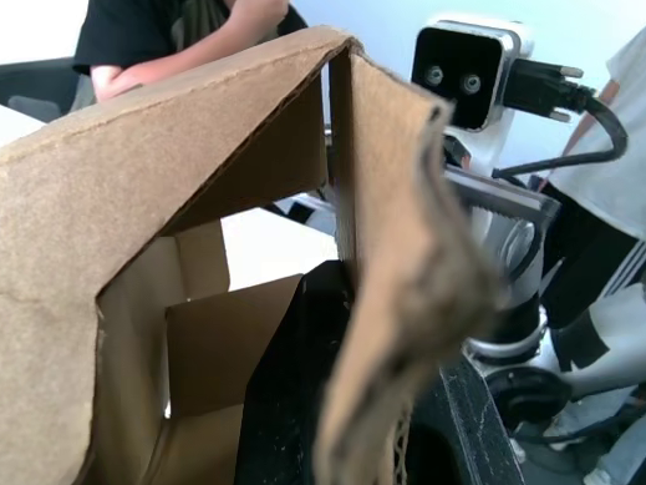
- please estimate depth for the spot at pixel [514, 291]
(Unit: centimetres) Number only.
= 32.2
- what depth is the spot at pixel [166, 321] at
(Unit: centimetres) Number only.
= 12.7
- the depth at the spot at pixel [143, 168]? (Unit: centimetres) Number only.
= 5.4
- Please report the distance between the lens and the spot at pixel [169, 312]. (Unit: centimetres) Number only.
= 12.8
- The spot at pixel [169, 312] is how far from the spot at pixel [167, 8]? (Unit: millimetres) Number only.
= 920
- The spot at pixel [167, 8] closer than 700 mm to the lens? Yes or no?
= no
